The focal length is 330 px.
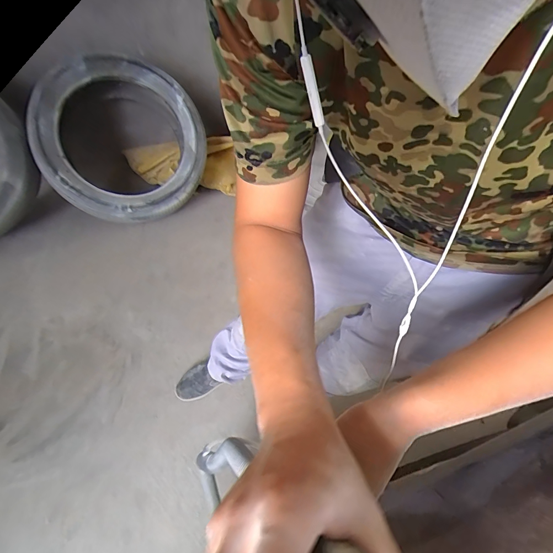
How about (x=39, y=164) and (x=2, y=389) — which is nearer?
(x=2, y=389)

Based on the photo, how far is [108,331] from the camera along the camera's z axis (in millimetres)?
1159

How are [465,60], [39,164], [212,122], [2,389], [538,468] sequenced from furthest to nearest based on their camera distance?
[212,122] > [39,164] > [2,389] > [538,468] > [465,60]

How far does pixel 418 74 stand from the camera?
21.3cm

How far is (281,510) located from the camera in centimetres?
15.3

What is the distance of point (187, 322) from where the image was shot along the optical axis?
4.089 feet

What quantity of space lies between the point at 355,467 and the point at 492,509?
0.16 metres

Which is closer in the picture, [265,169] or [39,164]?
[265,169]

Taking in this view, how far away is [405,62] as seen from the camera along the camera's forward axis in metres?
0.21

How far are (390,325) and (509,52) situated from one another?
0.45m

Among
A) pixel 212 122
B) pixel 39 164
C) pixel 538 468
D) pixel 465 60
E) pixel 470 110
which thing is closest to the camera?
pixel 465 60

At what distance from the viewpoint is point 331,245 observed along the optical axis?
0.57 m

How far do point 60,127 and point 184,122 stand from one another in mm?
515

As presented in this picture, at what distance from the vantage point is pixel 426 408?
0.27 metres

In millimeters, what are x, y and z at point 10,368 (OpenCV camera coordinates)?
(-837, 289, 1033)

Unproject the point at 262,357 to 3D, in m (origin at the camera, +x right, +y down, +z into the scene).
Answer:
(-0.012, 0.068, 0.273)

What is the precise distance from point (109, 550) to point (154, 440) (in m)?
0.26

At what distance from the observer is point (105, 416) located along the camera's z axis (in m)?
0.99

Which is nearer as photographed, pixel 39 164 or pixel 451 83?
pixel 451 83

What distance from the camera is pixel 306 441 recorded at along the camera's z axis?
0.667 feet

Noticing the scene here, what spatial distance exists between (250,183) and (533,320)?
0.29 meters

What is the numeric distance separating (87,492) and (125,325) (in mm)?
508

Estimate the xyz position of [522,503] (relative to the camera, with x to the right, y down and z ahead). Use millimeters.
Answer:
(190, 174, 253)
